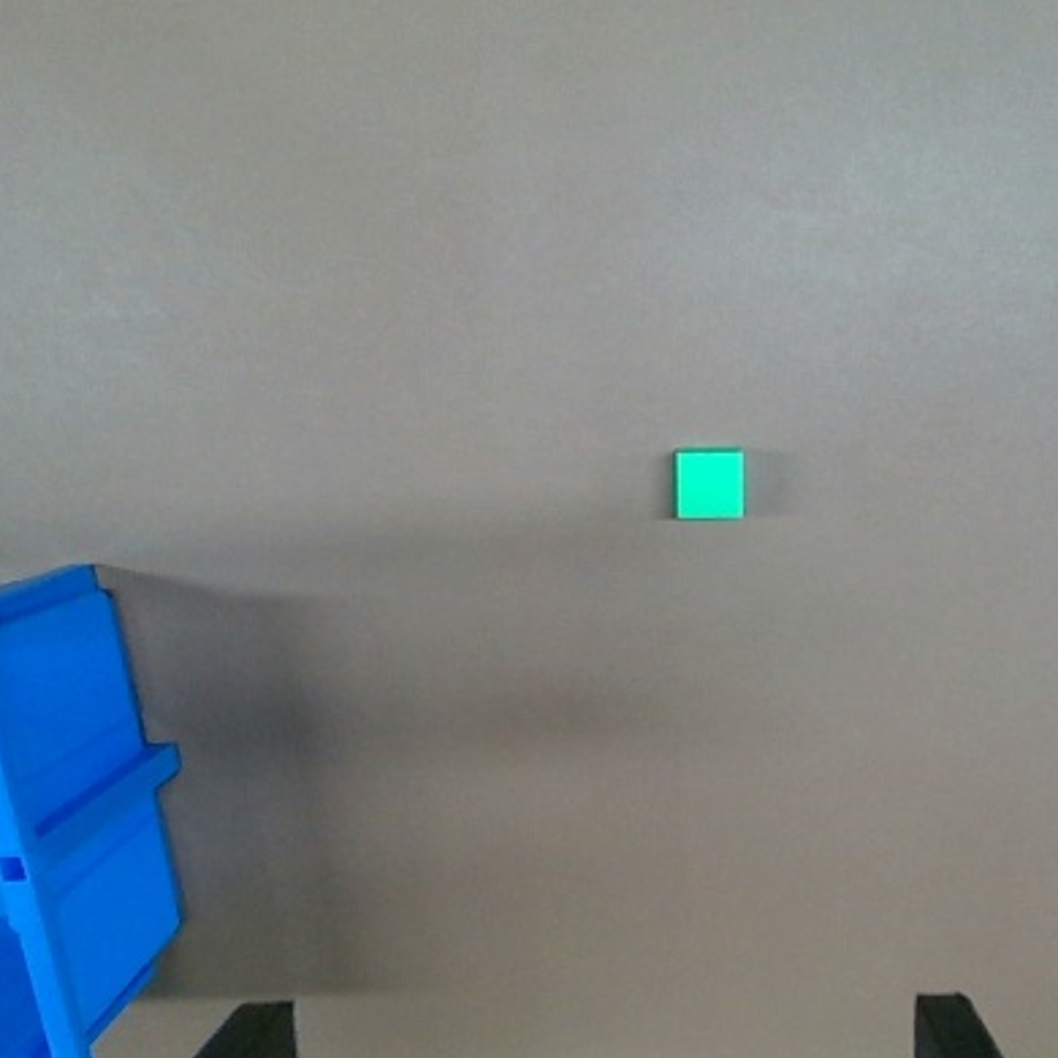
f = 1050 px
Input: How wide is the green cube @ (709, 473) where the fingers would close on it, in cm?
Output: 3.6 centimeters
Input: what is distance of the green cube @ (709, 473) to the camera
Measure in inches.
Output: 21.8 inches
